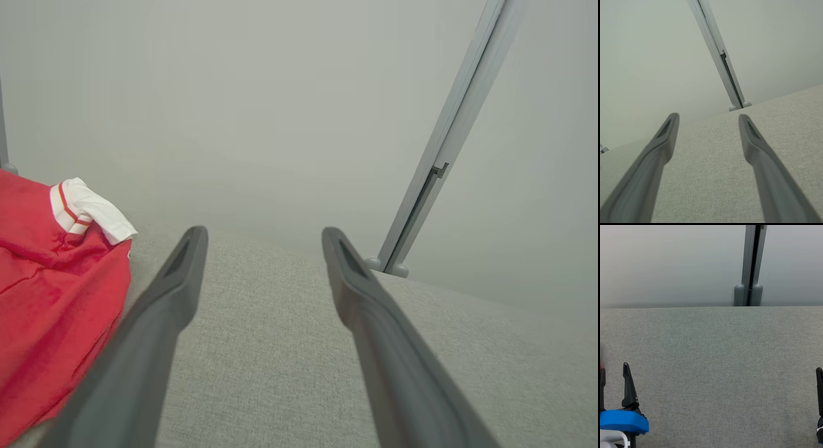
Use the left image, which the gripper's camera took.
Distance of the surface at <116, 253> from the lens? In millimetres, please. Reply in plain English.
The estimated depth of the surface at <116, 253> from the camera is 258mm.
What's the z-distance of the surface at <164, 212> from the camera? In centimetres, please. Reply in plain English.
The camera is separated from the surface at <164, 212> by 73.6cm.
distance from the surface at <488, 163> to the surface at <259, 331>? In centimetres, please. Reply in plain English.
The Euclidean distance from the surface at <488, 163> to the surface at <259, 331> measures 61.2cm.
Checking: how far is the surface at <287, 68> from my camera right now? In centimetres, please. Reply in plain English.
Measured from the camera, the surface at <287, 68> is 59.4cm away.
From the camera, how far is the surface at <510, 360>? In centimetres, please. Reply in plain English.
The surface at <510, 360> is at a depth of 35.1cm.
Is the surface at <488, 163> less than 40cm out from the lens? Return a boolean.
False
